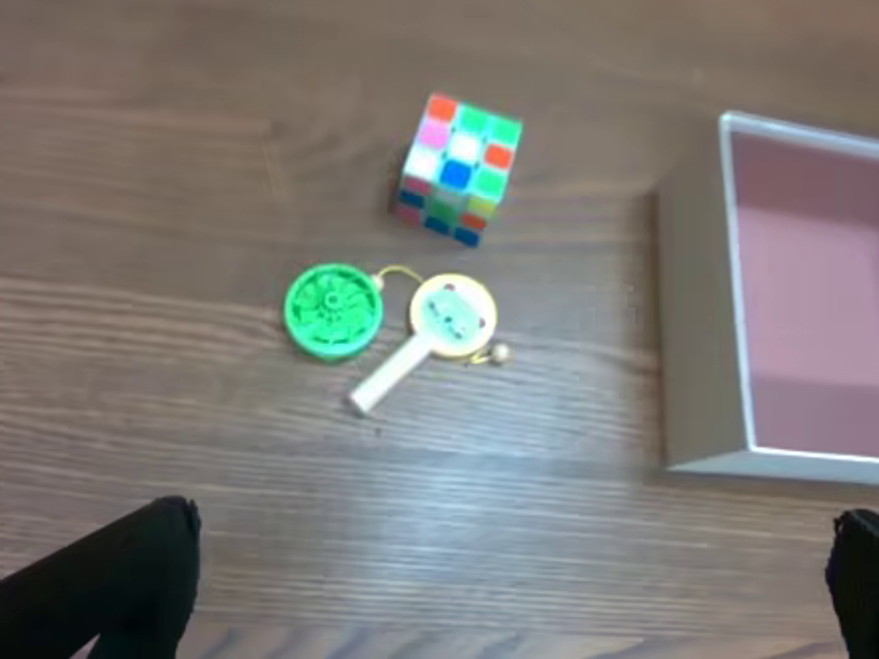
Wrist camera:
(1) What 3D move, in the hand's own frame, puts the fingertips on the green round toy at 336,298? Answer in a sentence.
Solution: Using the gripper's own axes, the move from the fingertips to the green round toy at 336,298 is 4 inches left, 3 inches down and 10 inches forward.
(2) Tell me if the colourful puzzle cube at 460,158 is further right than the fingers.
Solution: nope
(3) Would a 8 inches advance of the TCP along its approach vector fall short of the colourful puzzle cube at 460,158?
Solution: yep
